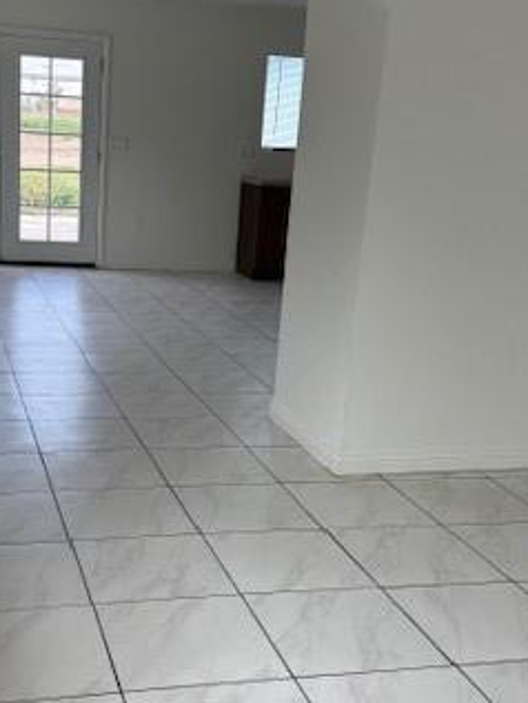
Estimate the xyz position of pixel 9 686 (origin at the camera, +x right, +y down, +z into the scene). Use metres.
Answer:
(-0.60, 0.80, 2.14)

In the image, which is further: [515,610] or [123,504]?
[123,504]

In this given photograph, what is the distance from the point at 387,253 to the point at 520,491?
1.09m

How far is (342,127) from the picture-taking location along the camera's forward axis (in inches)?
147

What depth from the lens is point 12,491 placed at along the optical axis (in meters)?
3.30

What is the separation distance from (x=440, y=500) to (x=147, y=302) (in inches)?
156

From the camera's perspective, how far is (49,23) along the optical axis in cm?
802

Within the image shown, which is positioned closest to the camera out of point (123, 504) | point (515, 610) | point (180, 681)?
point (180, 681)

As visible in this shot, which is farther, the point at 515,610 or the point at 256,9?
the point at 256,9

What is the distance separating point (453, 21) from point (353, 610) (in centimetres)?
213

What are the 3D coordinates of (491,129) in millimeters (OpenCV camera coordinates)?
(840, -826, 3630)

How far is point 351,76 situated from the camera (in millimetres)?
3670

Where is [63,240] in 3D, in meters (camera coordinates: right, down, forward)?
(-1.87, -1.03, 8.56)

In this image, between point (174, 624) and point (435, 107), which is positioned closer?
point (174, 624)

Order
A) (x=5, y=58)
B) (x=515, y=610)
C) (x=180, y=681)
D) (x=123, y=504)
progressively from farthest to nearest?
(x=5, y=58), (x=123, y=504), (x=515, y=610), (x=180, y=681)

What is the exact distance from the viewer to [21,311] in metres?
6.38

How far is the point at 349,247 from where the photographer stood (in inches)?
146

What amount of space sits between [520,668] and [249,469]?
4.97ft

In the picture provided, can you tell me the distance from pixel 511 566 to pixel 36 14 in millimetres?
6646

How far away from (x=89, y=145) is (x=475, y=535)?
6152 millimetres

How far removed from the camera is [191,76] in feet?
28.1

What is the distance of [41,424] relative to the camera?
4.07 meters

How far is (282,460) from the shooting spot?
3901mm
